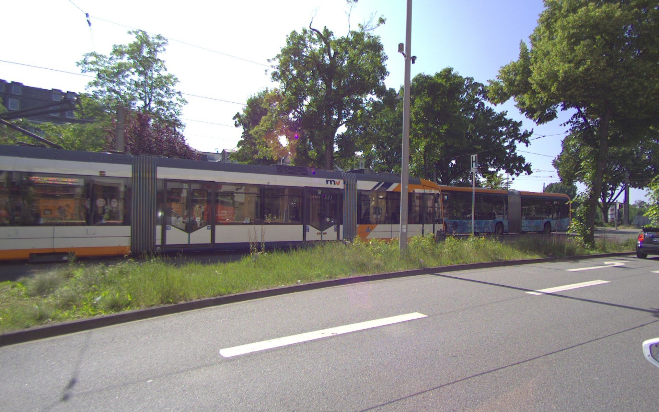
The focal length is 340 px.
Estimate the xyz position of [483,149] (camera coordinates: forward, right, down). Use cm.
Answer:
(4421, 1986, -736)

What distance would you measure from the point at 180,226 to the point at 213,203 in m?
1.27

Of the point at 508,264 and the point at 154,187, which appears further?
the point at 154,187

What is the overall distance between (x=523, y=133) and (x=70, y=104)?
4670 centimetres

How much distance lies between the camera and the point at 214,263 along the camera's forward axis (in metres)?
8.23

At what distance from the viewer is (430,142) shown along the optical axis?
27893mm

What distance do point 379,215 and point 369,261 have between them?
8.77 meters

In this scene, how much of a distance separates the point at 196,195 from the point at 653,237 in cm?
1779

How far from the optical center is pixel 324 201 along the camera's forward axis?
16240 mm

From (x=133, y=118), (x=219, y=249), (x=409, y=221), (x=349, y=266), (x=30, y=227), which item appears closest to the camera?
(x=349, y=266)

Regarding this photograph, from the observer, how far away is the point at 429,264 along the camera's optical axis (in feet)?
30.0

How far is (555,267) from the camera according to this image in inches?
370

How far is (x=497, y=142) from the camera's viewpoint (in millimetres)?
47268

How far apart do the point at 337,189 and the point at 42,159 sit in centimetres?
957

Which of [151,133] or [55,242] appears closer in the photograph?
[55,242]

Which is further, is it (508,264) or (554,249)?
(554,249)

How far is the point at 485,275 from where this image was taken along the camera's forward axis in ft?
26.8

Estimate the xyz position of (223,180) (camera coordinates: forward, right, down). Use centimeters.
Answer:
(1201, -386, -98)

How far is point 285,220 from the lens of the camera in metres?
13.1

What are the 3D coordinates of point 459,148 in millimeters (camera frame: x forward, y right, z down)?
(45680, 17279, -7817)

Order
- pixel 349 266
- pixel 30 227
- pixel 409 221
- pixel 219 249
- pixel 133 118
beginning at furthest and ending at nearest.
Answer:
1. pixel 133 118
2. pixel 409 221
3. pixel 219 249
4. pixel 30 227
5. pixel 349 266

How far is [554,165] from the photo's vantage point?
4993cm

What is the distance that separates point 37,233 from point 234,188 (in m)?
5.67
